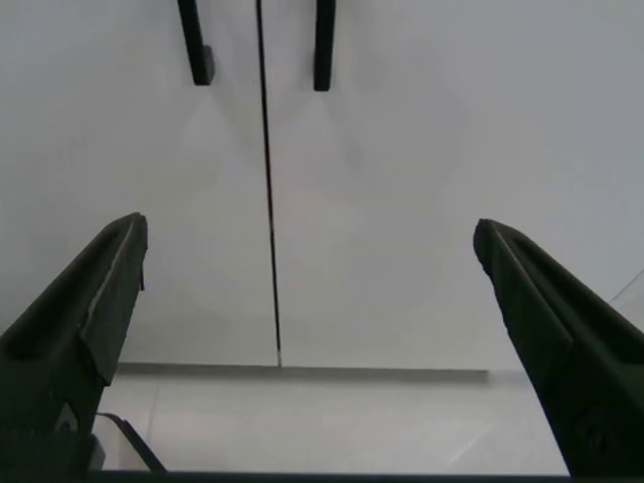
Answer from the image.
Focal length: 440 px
Distance of the spot at pixel (295,254) from the lens (cm)?
43.6 cm.

the depth at the spot at pixel (498,203) (cm)?
39.1 cm.

What's the camera depth reading for the spot at pixel (112,108) (cm)?
31.1 cm.

Camera-to-spot at pixel (366,91) range (cm)?
30.8 cm.

How far off is the spot at pixel (366,91) from the spot at pixel (629,336) (cm)?
25.6 cm.

